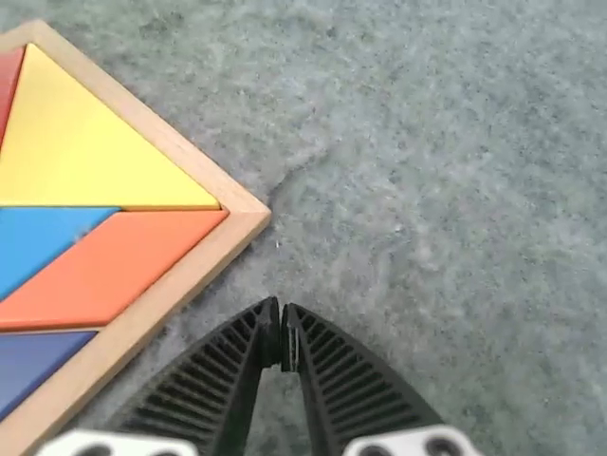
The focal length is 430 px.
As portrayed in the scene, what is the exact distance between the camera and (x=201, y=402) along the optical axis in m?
0.085

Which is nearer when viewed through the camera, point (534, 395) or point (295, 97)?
point (534, 395)

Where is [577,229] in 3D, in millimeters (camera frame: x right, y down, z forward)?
(106, 0, 173)

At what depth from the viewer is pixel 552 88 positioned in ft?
0.660

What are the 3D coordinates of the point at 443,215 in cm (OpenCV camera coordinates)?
(5.0, -0.5, 16.3)

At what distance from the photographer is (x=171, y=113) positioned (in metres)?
0.158

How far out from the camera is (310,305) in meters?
0.140

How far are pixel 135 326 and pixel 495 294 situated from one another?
122mm

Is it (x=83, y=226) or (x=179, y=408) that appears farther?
(x=83, y=226)

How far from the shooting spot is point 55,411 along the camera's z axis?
116mm

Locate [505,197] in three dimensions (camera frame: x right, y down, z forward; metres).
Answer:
(0.077, -0.013, 0.172)

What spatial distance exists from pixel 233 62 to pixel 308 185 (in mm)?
61

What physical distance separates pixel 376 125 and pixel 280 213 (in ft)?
0.185

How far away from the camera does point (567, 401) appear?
0.475 ft

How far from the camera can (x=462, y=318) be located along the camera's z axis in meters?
0.149

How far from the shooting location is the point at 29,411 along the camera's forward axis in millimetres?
114

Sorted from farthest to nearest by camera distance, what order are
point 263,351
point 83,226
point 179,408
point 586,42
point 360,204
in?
point 586,42 → point 360,204 → point 83,226 → point 263,351 → point 179,408

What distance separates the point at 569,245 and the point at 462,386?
75 millimetres

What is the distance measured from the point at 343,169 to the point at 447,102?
6.1cm

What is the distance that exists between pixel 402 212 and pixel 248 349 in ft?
0.275

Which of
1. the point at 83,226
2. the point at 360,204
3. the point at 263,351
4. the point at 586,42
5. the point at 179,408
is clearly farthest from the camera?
the point at 586,42

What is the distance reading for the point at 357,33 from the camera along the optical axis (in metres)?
0.191

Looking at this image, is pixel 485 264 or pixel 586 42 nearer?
pixel 485 264
